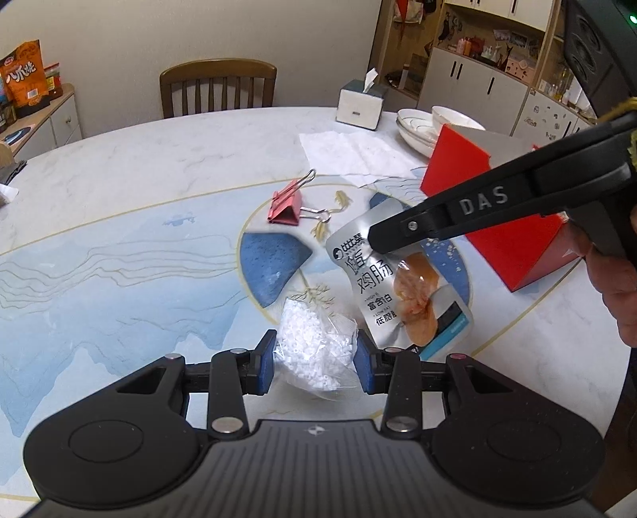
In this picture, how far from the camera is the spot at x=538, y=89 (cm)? I'd say 132.4 cm.
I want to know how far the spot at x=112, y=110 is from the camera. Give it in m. Its depth is about 0.843 m.
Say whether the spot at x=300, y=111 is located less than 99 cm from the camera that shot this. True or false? True.
